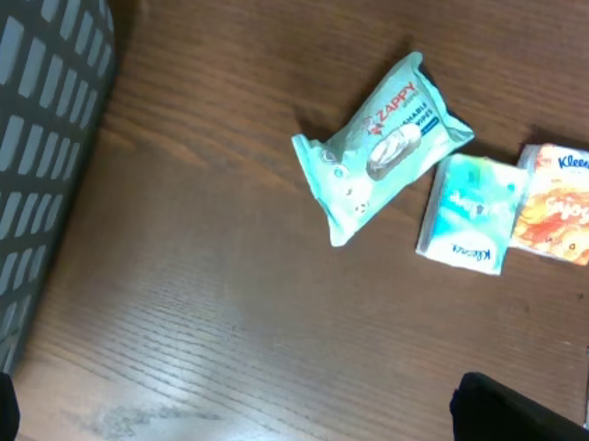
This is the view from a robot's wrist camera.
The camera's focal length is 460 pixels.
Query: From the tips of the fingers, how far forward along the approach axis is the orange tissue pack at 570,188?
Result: Approx. 0.211 m.
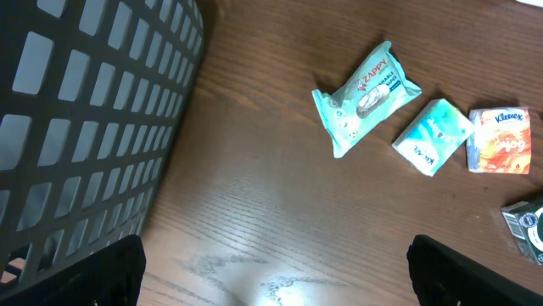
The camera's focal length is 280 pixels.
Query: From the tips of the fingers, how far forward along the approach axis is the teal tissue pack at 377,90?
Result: Approx. 0.225 m.
